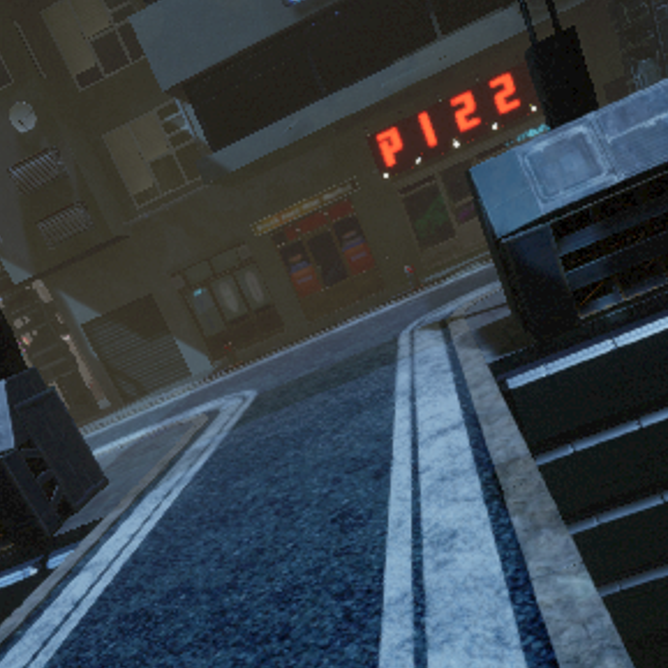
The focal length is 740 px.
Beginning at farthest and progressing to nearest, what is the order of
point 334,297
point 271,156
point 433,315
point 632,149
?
point 334,297 > point 271,156 > point 433,315 > point 632,149

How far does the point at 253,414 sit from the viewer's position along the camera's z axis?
11676 millimetres

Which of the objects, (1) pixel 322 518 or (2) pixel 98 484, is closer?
(1) pixel 322 518

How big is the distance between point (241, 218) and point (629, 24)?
10.2m

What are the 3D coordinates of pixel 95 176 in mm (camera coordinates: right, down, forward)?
(-5960, -3708, 20220)

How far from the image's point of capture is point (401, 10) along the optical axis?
17115 millimetres

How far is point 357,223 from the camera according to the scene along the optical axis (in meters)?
20.6

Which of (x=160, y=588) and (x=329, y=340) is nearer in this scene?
(x=160, y=588)

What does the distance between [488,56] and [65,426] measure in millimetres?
12682

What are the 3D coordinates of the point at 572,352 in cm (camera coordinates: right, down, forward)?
(260, 25, 807)

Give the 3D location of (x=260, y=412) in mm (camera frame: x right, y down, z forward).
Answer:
(-1137, 1297, 11609)

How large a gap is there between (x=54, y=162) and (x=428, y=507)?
16.6 metres

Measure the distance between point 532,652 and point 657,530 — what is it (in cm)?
587

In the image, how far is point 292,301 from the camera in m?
20.9

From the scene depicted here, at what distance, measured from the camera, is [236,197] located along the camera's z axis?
2068cm

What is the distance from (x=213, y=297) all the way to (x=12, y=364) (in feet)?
33.3

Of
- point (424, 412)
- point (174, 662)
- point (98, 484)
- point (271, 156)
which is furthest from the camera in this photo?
point (271, 156)

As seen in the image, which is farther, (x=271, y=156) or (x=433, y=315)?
(x=271, y=156)

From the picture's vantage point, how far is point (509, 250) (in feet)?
27.1

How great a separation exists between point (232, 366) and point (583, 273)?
1235cm

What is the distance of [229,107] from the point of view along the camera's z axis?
58.2 ft

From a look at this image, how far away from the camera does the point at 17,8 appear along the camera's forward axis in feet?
66.3

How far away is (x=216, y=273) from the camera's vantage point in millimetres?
21339
